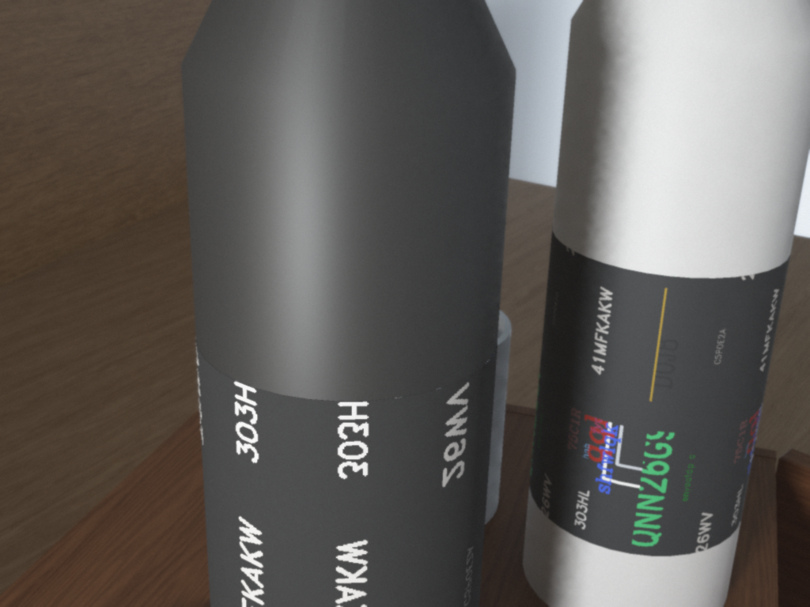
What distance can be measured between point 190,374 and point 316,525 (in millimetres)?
3000

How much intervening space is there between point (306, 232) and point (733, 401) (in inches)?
7.89

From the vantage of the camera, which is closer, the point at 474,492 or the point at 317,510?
the point at 317,510

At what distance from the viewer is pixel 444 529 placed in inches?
11.51

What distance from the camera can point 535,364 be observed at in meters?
3.337

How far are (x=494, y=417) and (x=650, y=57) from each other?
7.41 inches

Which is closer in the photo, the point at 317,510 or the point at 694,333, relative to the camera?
the point at 317,510

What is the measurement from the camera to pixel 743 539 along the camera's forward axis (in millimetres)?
476

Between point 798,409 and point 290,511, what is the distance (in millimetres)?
3092

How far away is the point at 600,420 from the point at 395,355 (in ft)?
0.480

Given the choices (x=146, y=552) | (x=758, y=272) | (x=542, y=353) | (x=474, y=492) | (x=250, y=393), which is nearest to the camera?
(x=250, y=393)

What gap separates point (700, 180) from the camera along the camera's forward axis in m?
0.339

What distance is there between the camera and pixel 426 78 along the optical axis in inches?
9.38

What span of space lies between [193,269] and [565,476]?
187mm

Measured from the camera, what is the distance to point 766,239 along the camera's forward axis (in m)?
0.354

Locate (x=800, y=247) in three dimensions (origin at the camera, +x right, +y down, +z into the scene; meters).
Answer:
(1.712, -0.242, 4.473)

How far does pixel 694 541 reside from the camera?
0.397 m

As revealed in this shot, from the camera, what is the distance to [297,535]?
28.1cm

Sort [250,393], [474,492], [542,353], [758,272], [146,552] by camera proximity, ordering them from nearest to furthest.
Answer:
[250,393]
[474,492]
[758,272]
[542,353]
[146,552]

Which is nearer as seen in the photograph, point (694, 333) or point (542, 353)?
point (694, 333)

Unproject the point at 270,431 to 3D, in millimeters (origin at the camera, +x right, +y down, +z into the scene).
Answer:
(-35, 34, 271)

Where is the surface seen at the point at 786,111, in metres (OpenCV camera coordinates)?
(0.124, -0.063, 0.336)

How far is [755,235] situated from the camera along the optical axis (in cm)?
35.0
